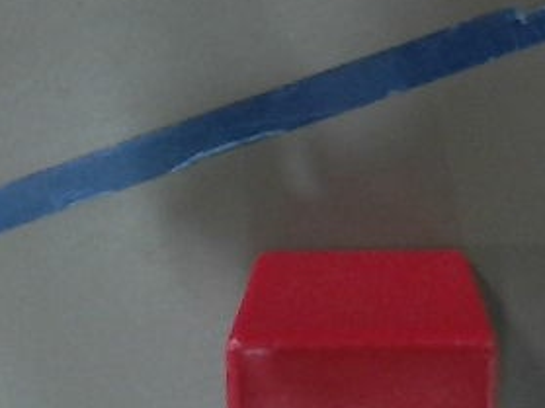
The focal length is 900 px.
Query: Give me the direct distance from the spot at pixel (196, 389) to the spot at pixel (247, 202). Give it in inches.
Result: Just about 1.9 inches.
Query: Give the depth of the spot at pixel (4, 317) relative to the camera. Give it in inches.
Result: 8.6 inches, roughly.
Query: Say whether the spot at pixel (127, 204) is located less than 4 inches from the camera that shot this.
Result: nope
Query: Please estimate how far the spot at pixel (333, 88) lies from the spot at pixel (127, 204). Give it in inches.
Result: I'd say 2.1 inches.
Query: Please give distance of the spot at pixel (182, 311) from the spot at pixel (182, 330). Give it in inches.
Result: They're about 0.2 inches apart.
